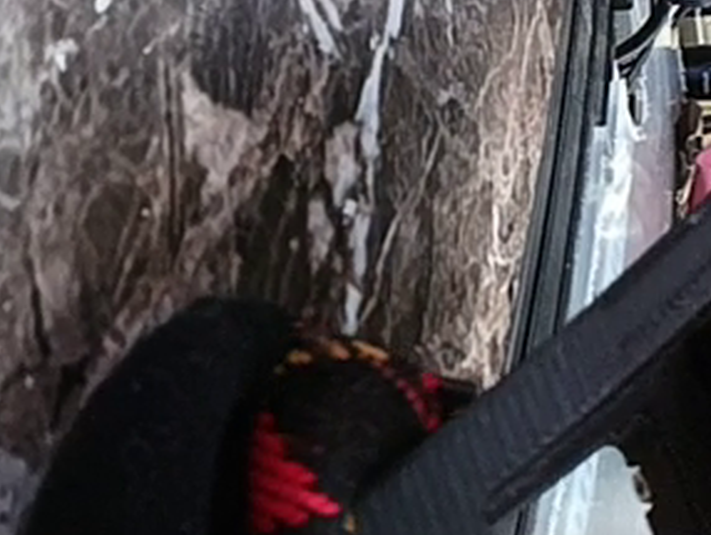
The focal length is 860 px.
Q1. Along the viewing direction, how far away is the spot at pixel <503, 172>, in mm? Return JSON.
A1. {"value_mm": 216}

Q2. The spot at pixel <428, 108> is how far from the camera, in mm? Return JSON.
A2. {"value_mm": 169}

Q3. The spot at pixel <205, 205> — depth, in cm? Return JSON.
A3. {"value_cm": 10.2}

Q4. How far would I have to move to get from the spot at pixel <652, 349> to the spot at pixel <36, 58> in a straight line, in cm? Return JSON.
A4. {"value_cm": 7.3}

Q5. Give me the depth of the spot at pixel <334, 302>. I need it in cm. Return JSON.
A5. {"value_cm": 13.3}

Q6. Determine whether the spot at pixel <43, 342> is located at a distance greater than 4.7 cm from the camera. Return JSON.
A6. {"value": true}

